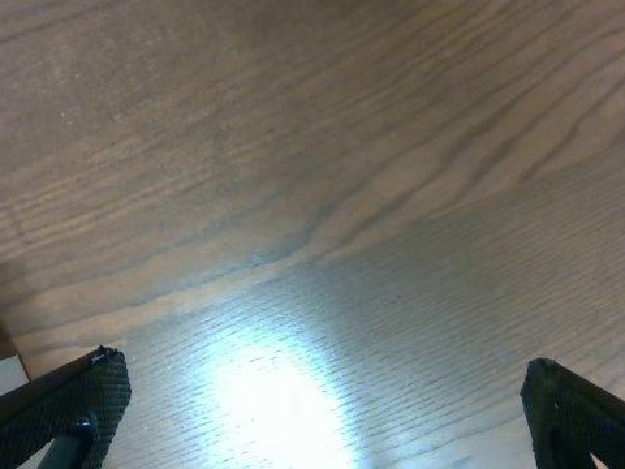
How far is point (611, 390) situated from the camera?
30.6cm

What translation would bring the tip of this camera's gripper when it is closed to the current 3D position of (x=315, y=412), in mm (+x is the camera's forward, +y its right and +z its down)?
(206, 1, 92)

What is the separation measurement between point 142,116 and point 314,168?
0.110 metres

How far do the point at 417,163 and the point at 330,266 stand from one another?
0.289 ft

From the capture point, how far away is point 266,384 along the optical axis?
0.969ft

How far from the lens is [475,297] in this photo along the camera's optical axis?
0.951 ft

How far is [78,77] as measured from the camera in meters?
0.255

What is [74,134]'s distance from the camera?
26.1 centimetres

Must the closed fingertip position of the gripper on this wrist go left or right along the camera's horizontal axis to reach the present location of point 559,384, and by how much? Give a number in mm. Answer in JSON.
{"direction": "right", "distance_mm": 46}

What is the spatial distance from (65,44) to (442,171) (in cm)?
24.3

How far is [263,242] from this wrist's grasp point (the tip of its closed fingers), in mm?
188

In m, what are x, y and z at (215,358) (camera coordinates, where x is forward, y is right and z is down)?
(0.290, -0.066, 0.085)

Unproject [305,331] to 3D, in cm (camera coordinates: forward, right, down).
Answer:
(28.9, -0.5, 6.6)

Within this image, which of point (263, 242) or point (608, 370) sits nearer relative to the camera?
point (263, 242)

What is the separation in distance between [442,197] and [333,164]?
0.244ft

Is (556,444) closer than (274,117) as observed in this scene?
Yes

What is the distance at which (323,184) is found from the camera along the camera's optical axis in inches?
10.71

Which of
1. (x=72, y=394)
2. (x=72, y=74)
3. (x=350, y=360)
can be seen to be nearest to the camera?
(x=72, y=394)

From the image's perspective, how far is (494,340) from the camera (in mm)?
296

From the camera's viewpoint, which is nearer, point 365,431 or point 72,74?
point 72,74

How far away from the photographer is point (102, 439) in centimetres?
8.9

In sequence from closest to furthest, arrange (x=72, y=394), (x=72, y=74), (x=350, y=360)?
(x=72, y=394) < (x=72, y=74) < (x=350, y=360)

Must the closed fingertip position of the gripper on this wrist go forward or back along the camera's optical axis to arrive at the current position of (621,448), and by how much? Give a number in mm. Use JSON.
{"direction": "back", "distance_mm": 30}

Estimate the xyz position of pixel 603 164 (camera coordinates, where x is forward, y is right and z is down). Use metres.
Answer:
(0.276, 0.195, -0.047)

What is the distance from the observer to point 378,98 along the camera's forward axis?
0.865 feet

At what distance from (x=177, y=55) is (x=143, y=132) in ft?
0.167

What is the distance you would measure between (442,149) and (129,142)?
19.7 centimetres
